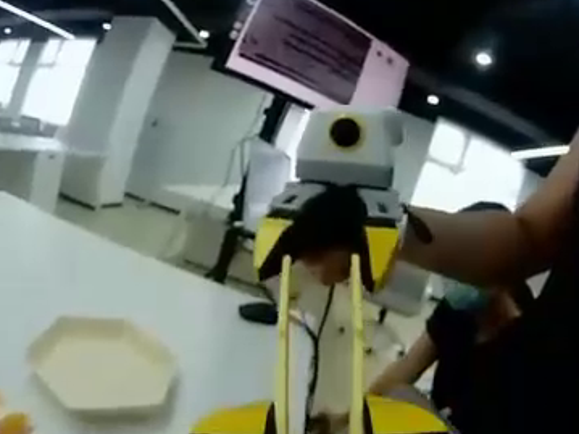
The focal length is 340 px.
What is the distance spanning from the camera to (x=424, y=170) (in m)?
4.596

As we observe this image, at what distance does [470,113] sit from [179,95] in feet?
13.757

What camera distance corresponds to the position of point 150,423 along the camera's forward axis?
12.88 inches

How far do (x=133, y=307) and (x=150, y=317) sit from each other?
4.5 centimetres

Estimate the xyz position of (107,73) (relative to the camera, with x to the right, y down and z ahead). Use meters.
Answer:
(-2.393, -1.922, 3.733)

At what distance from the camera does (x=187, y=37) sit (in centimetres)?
446.1

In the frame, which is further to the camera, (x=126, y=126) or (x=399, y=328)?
(x=126, y=126)

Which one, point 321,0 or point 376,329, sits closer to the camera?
point 321,0

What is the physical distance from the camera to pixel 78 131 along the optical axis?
149.45 inches

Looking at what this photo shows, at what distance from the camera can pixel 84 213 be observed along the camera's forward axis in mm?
3481

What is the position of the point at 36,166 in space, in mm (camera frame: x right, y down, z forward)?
(-2188, -493, 2332)

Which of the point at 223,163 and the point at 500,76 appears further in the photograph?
the point at 223,163

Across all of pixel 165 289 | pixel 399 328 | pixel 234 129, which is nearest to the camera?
pixel 165 289

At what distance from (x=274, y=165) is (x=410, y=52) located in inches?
121.52

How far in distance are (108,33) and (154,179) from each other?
2310 mm

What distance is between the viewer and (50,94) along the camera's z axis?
411.8cm

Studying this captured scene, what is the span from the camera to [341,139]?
0.252 meters

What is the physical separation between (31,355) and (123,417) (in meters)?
0.146

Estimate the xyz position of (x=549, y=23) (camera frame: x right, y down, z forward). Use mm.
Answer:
(2034, -1674, 1836)

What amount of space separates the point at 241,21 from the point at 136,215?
12.856 feet

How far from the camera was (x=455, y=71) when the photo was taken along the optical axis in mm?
3274

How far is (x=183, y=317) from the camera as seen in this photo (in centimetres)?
62.5

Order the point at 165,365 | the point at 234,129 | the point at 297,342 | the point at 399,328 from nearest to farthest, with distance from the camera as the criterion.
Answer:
the point at 165,365 → the point at 297,342 → the point at 399,328 → the point at 234,129
